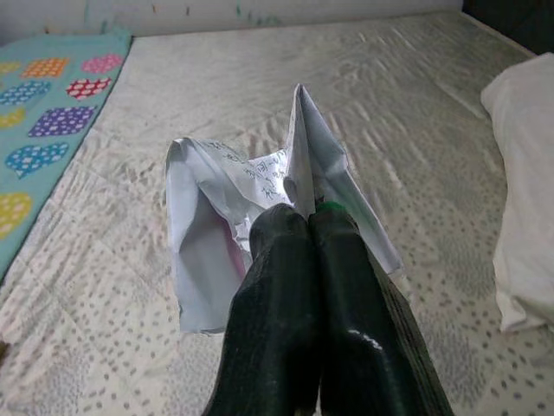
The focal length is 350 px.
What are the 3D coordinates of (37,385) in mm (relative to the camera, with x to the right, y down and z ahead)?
(-281, 211, 418)

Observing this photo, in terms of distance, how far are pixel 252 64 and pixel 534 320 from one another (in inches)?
36.83

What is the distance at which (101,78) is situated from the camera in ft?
3.374

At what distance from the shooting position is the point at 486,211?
585 mm

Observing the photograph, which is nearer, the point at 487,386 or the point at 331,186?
the point at 331,186

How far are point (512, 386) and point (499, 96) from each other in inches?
23.24

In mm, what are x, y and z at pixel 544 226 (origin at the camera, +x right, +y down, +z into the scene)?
(339, 26, 442)

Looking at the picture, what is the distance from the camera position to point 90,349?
0.445m

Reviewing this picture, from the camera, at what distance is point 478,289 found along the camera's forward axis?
0.478m

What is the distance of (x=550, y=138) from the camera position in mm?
534

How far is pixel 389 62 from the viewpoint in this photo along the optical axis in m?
1.036

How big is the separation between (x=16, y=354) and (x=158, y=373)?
191 millimetres

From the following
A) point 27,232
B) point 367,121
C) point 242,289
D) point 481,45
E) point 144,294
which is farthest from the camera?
point 481,45

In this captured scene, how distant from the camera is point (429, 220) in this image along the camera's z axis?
0.575m

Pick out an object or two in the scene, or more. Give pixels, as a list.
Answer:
- crumpled white paper [221,216]

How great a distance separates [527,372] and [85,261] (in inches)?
24.04

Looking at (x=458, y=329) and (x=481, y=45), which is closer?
(x=458, y=329)

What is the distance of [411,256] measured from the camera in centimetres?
52.4
